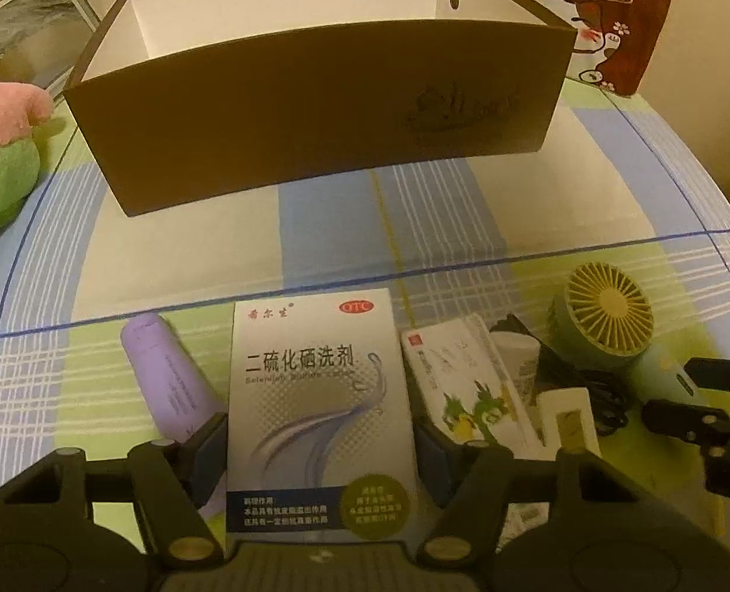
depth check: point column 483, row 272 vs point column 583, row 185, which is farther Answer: point column 583, row 185
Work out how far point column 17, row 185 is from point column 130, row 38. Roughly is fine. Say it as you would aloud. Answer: seven inches
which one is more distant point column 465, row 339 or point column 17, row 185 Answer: point column 17, row 185
